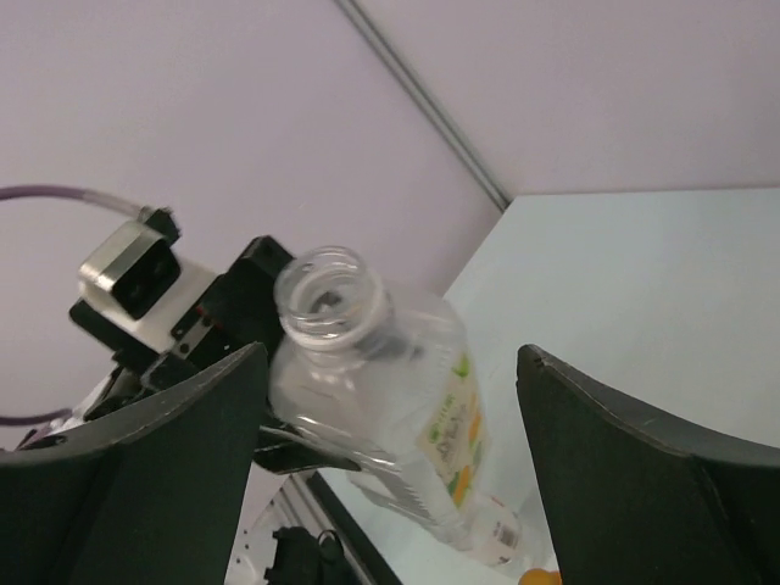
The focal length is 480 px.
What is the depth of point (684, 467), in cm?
6.2
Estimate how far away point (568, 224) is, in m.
0.864
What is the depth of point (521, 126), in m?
0.851
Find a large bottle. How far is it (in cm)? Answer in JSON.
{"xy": [374, 383], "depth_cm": 18.9}
